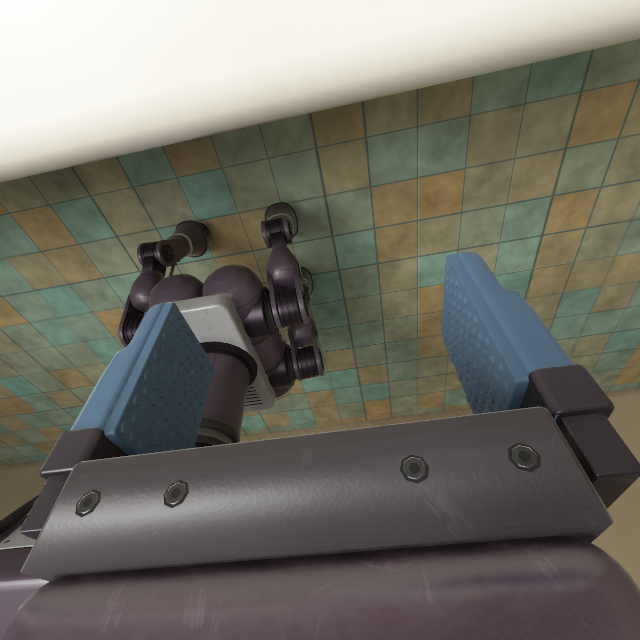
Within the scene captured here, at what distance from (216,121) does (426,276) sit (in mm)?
1269

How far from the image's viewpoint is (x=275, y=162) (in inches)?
44.87

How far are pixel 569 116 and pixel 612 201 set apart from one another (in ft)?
1.314

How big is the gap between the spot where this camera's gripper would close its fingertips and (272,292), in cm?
76.0

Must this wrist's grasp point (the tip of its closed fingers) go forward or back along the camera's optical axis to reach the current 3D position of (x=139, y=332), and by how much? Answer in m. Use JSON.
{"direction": "back", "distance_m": 0.018}

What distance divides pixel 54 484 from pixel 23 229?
5.349 feet

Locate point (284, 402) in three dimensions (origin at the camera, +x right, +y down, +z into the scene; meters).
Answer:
(-0.211, 0.491, 2.060)

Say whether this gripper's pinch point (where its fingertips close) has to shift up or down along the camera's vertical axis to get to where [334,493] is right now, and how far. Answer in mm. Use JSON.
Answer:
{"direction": "down", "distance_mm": 30}

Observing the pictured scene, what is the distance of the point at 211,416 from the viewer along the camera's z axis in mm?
723

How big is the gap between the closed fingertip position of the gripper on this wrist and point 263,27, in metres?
0.261

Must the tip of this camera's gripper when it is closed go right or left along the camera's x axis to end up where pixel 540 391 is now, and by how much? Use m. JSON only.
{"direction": "right", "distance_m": 0.047}

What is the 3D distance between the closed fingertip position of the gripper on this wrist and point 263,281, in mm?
1361

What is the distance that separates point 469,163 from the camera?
3.791 ft

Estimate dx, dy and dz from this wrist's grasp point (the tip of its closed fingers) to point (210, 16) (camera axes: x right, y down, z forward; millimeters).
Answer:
(-80, -226, 127)

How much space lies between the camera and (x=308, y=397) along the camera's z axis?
203.1cm

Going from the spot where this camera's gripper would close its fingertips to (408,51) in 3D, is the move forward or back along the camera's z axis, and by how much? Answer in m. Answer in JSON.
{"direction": "forward", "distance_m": 0.146}

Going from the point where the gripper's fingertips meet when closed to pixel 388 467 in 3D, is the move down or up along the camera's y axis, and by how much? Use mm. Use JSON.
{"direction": "down", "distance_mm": 26}

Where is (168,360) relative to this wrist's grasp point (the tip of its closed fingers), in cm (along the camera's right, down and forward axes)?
(-4.8, 1.4, -1.7)

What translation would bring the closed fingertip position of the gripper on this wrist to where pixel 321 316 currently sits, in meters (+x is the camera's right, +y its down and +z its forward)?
(0.009, -0.016, 1.472)

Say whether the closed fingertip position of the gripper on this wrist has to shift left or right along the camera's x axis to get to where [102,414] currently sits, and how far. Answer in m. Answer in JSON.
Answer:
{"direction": "left", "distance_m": 0.054}
